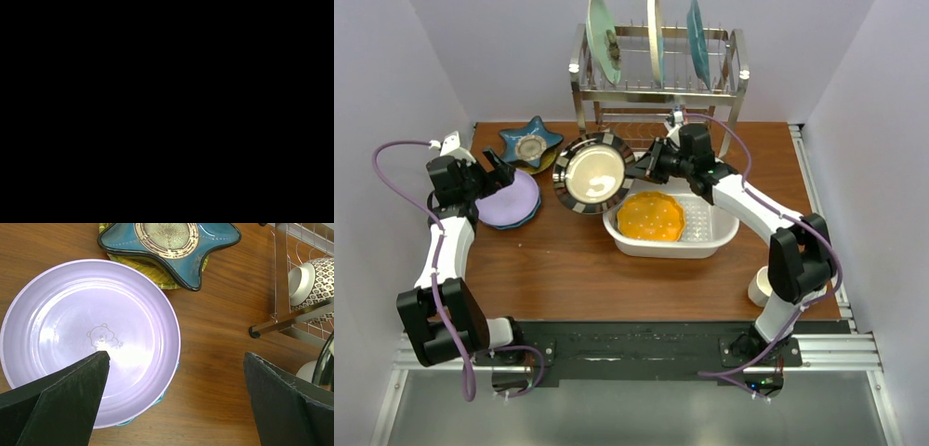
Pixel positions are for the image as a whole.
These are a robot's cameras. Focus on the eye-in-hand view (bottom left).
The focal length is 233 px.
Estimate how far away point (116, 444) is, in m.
0.284
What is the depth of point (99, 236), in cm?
27.9
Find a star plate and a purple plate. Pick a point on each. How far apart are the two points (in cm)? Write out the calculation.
Star plate: pixel (174, 227), depth ≈ 36.1 cm
Purple plate: pixel (90, 328), depth ≈ 28.8 cm
Difference across the image ≈ 18.4 cm
Depth difference = 36.1 - 28.8 = 7.3 cm
Total distance = sqrt(difference across the image^2 + depth difference^2) = sqrt(18.4^2 + 7.3^2) = 19.8 cm
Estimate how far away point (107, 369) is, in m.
0.145
